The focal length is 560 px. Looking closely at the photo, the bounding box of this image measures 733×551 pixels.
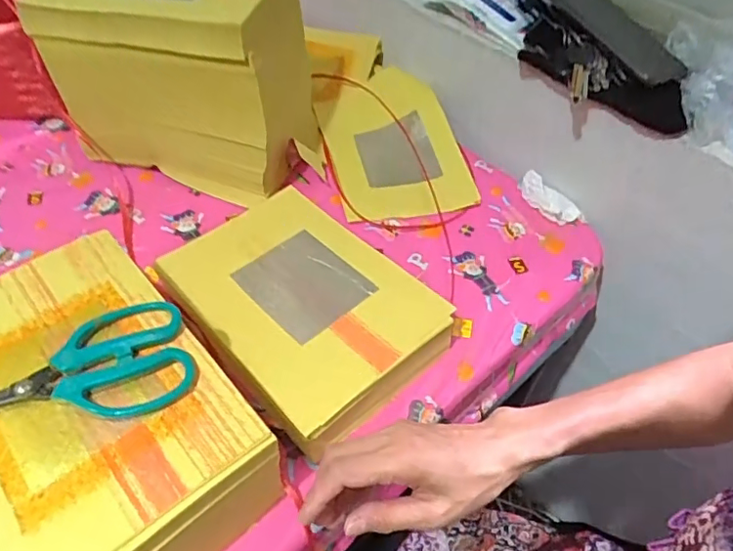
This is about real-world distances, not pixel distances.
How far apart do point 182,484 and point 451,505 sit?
16.8 cm

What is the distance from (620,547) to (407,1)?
25.69 inches

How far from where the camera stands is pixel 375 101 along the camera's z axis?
77.8 cm

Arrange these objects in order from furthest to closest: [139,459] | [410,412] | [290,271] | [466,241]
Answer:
[466,241], [290,271], [410,412], [139,459]

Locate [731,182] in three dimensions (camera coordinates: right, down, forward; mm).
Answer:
(330, -84, 507)

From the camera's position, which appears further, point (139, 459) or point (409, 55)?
point (409, 55)

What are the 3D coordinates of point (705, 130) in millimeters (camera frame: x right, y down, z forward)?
(307, -132, 509)

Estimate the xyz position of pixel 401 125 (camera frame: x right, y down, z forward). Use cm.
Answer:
(4.5, -19.3, 72.5)

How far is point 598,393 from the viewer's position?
1.362 feet

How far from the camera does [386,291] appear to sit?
1.705ft

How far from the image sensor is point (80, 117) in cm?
63.0

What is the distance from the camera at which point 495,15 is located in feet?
2.222

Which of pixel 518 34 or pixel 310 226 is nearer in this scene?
pixel 310 226

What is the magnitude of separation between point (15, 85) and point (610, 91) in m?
0.703

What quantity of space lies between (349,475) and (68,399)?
184mm

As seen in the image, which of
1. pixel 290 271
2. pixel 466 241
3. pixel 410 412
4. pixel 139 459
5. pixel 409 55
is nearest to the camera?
pixel 139 459

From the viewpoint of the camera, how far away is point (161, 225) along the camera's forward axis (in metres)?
0.623

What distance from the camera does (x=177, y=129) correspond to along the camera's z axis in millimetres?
605

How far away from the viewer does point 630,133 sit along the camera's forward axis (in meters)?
0.547

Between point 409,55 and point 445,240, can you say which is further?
point 409,55

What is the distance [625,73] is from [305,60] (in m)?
0.395

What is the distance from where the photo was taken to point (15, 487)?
0.332 meters

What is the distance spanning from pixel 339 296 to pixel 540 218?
25.9 cm
